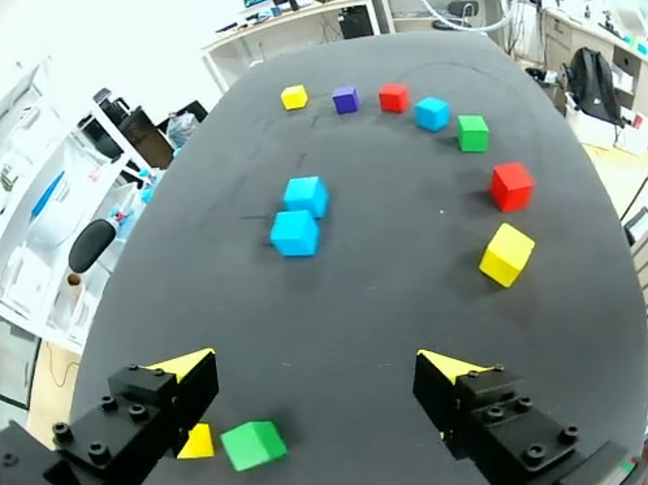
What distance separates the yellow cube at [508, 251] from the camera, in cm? Its depth is about 15.8 cm.
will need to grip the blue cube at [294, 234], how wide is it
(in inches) Roughly 1.6 in.
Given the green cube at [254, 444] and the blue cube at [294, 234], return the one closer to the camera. Closer: the green cube
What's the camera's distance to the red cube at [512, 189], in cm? 18.1 cm or so.
